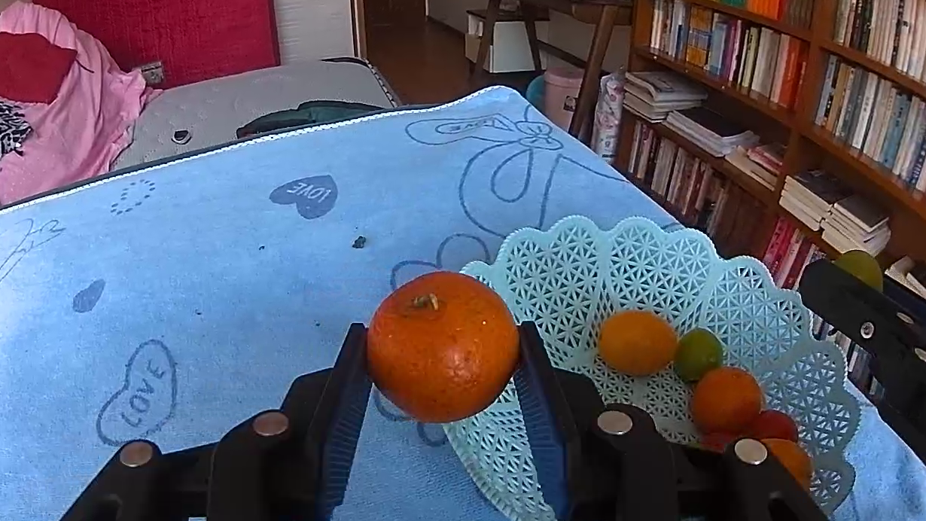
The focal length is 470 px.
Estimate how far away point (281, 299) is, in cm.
29.9
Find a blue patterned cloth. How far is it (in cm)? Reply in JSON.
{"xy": [145, 285], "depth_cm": 30.4}
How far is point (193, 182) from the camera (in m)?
0.44
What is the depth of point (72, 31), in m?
1.41
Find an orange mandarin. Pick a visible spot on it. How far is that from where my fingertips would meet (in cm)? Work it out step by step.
Where the fingertips would meet: at (441, 337), depth ≈ 13.1 cm
Orange mandarin: at (443, 345), depth ≈ 10.1 cm
Forward = object depth - fingertip depth = 10.1 - 13.1 = -3.0 cm
Right of the fingertips ≈ 0.0 cm
Down from the fingertips ≈ -0.6 cm
Straight-line distance = √(forward² + right² + down²) = √((-3.0)² + 0.0² + (-0.6)²) = 3.1 cm
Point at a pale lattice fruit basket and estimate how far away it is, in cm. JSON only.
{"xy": [606, 263], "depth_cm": 26.8}
